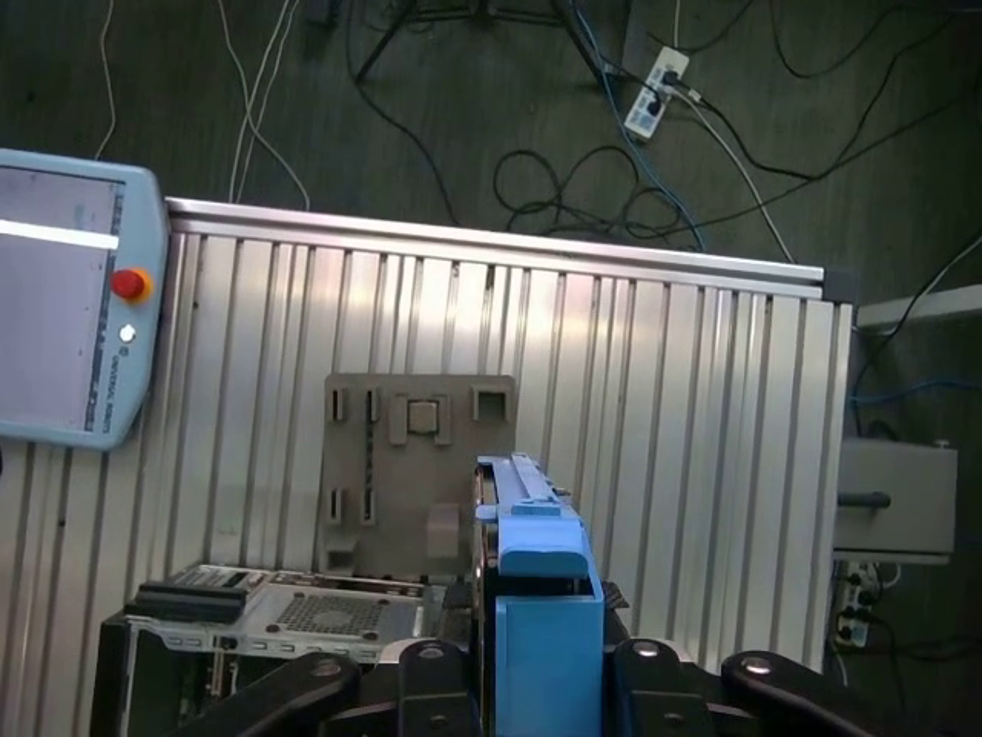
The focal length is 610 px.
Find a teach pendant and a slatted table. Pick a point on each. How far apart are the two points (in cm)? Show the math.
Teach pendant: pixel (60, 292), depth ≈ 62.6 cm
Slatted table: pixel (675, 430), depth ≈ 68.4 cm
Gap in the image plane ≈ 67.2 cm
Depth gap = 68.4 - 62.6 = 5.8 cm
Total distance = sqrt(gap in the image plane^2 + depth gap^2) = sqrt(67.2^2 + 5.8^2) = 67.4 cm
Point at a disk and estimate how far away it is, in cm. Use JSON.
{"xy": [534, 591], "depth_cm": 12.1}
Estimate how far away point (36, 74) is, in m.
1.494
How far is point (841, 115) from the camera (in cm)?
157.1
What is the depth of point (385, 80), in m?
1.521
